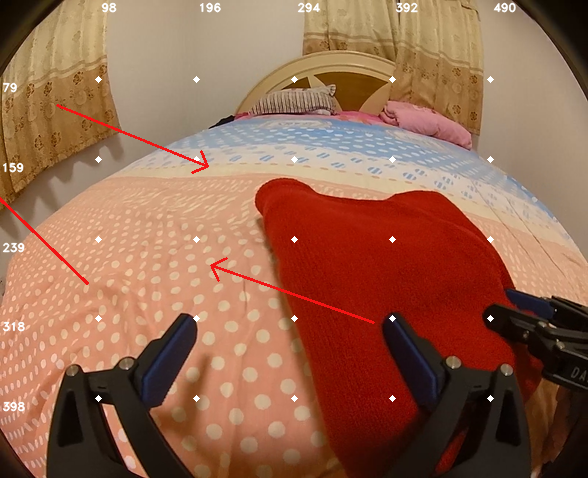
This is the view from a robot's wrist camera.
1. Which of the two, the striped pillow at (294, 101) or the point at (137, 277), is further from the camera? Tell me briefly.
The striped pillow at (294, 101).
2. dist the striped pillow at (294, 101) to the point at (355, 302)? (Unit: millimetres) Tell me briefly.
1503 millimeters or so.
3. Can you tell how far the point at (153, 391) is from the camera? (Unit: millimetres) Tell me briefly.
Roughly 58 millimeters.
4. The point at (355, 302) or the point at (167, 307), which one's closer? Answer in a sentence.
The point at (355, 302) is nearer the lens.
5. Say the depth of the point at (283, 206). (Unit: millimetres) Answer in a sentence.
The depth is 203 millimeters.
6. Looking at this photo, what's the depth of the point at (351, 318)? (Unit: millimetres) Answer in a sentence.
It's 119 millimeters away.
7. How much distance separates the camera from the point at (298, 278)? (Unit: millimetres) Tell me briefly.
Around 147 millimeters.
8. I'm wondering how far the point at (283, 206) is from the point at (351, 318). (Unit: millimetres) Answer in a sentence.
I get 122 millimeters.
